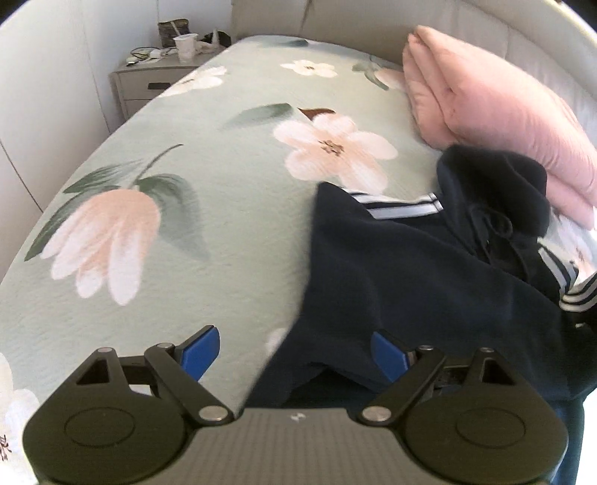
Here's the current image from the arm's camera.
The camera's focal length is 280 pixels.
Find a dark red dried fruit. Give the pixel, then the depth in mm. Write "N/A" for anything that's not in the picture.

N/A

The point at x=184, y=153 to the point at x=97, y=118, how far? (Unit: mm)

897

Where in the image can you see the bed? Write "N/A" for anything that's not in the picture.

x=231, y=208

